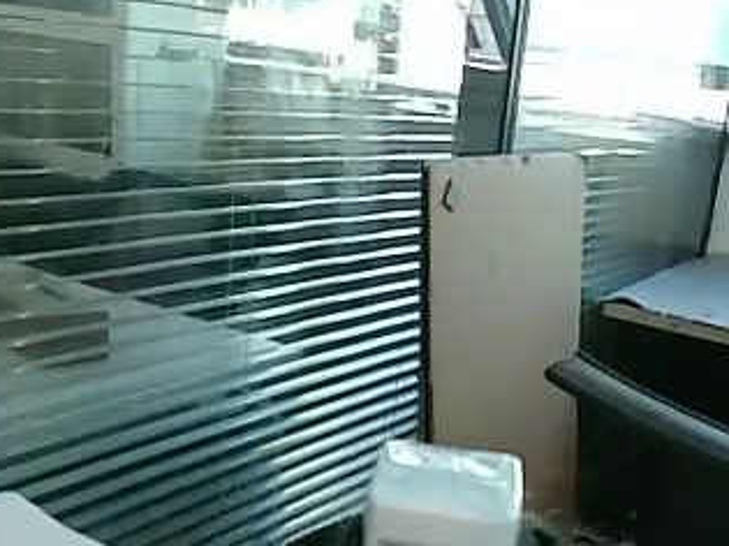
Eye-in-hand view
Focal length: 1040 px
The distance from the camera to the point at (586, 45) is 144.9 cm.
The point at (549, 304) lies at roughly 138.1 cm from the camera.
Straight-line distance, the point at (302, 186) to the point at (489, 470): 99.8 cm.
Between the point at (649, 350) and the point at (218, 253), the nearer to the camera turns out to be the point at (218, 253).
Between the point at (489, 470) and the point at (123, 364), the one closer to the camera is the point at (489, 470).
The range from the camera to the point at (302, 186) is 110.9 cm.
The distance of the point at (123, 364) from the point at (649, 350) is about 86.9 cm.
